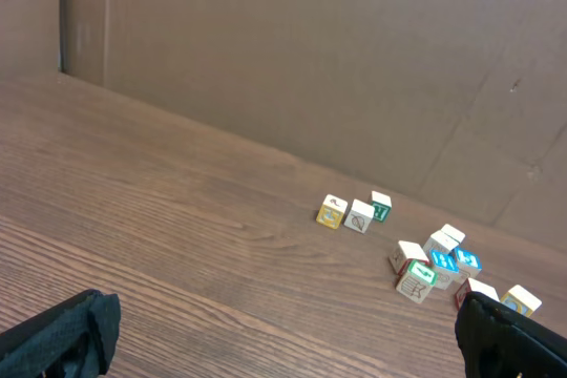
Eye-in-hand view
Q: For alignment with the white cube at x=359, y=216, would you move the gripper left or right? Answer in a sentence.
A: Relative to the end effector, the white cube at x=359, y=216 falls on the right.
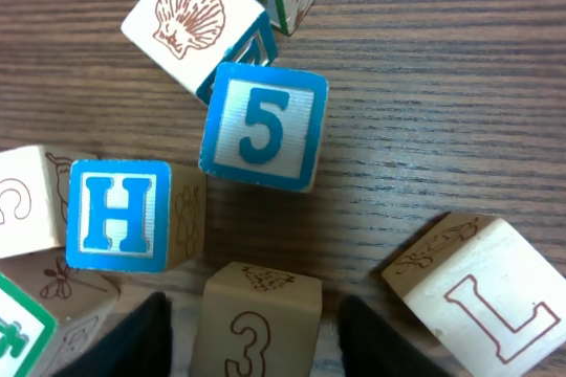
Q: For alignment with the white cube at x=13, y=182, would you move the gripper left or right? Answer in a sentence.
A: Relative to the end effector, the white cube at x=13, y=182 falls on the left.
